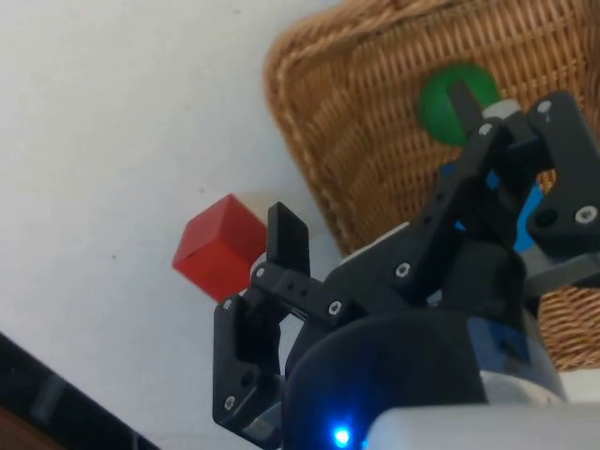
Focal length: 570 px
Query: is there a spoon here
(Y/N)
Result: N
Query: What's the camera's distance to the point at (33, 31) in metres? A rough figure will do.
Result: 0.35 m
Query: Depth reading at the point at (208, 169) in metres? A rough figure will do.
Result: 0.41 m
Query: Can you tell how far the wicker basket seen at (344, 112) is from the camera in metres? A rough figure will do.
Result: 0.34 m
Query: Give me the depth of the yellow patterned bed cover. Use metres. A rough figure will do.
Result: I can't spot any yellow patterned bed cover.
